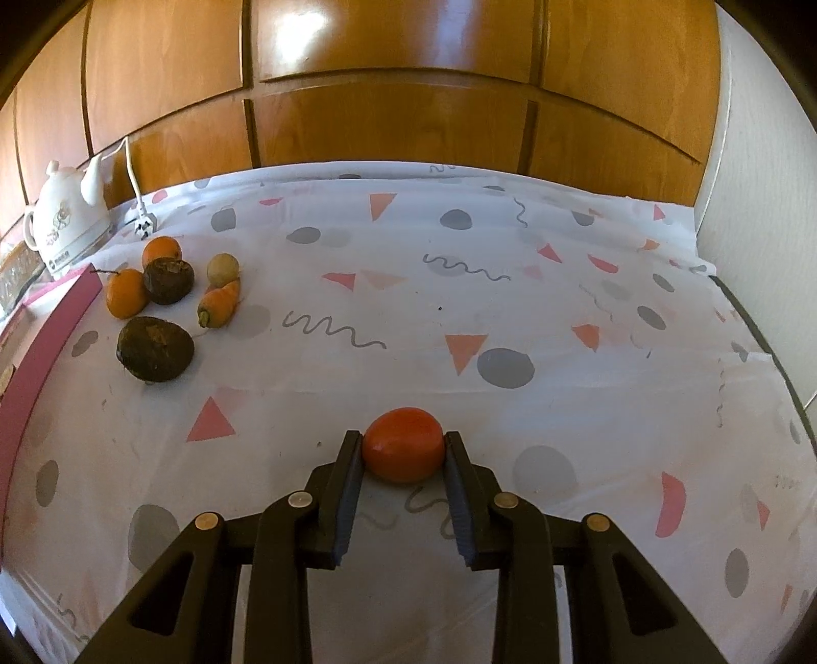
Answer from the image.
Would it be correct to say the red tomato at (x=404, y=443) sits farther from the lens than the carrot?
A. no
B. yes
-> A
If you guide a person facing the camera toward the carrot by clock directions, with 12 straight ahead, is it closer to 3 o'clock or 9 o'clock?
A. 3 o'clock
B. 9 o'clock
-> A
With only the camera's flash lighting them and equally reflective surfaces, which should I tell someone will look brighter, the red tomato at (x=404, y=443) or the small pale fruit at (x=223, y=269)?
A. the small pale fruit
B. the red tomato
-> B
Scanning the photo from top to bottom, which of the red tomato at (x=404, y=443) or the carrot would you reach last?
A. the red tomato
B. the carrot
-> A
If the photo were rotated 180 degrees, would the red tomato at (x=404, y=443) be to the right or left of the small pale fruit at (x=223, y=269)?
A. right
B. left
-> B
Would a gripper moving from the carrot to the red tomato at (x=404, y=443) need to go rightward in the frame?
A. yes
B. no
-> A
